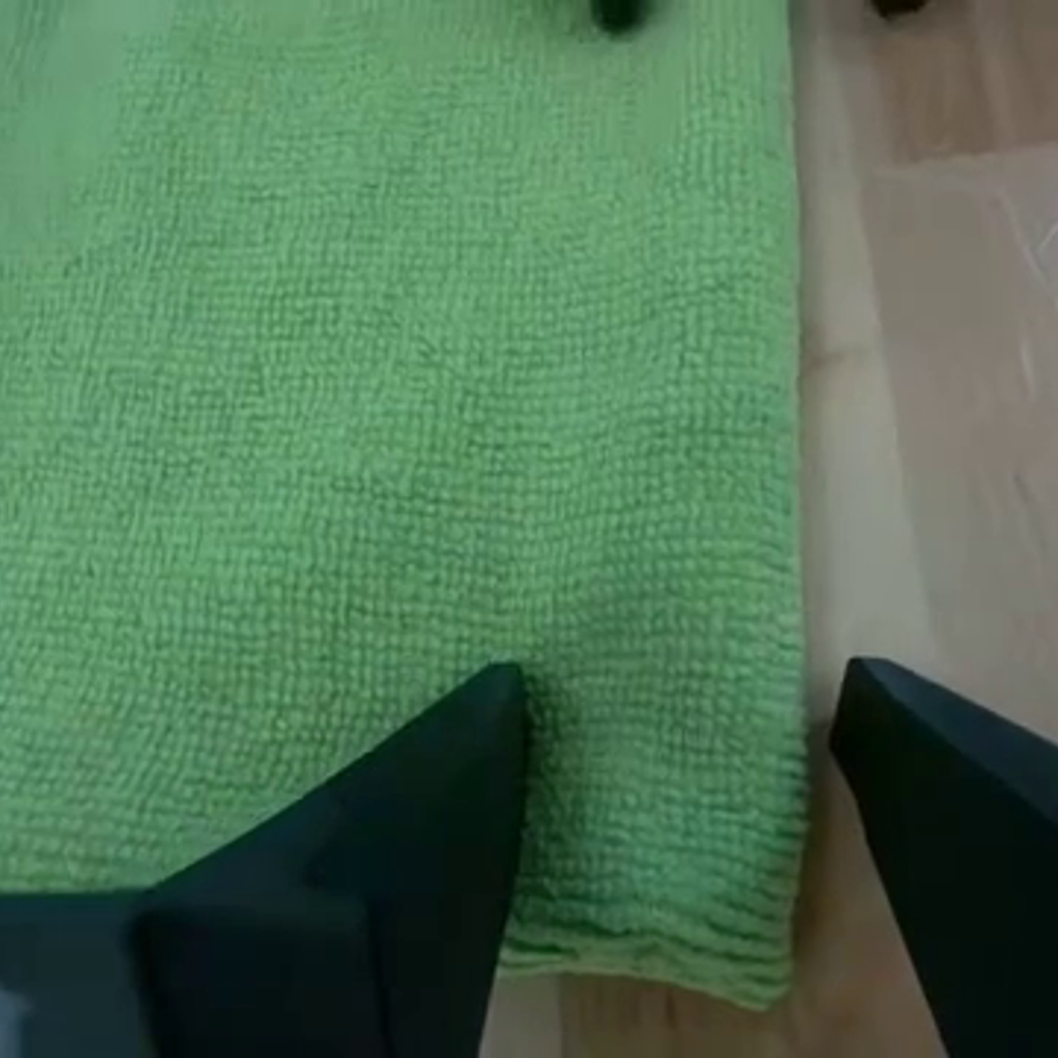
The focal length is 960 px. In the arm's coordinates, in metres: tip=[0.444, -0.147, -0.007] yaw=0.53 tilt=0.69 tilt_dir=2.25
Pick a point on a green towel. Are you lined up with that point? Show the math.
Green towel: pixel (221, 321)
Going straight down, the gripper lands at: (681, 704)
Offset right in the picture ≈ -0.060 m
Offset up in the picture ≈ 0.052 m
Picture right, in the arm's axes = (cos(yaw), sin(yaw)) = (cos(0.53), sin(0.53)) = (0.863, 0.506)
Picture up, in the arm's axes = (-sin(yaw), cos(yaw)) = (-0.506, 0.863)
Move = offset right · picture right + offset up · picture up = -0.060 · (0.863, 0.506) + 0.052 · (-0.506, 0.863) = (-0.078, 0.015) m
Goal = tip + move = (0.444, -0.147) + (-0.078, 0.015) = (0.366, -0.132) m
Length of the move = √((-0.078)² + 0.015²) = 0.079 m
Lined up (within 0.02 m)? 0.079 ≥ 0.02, so no
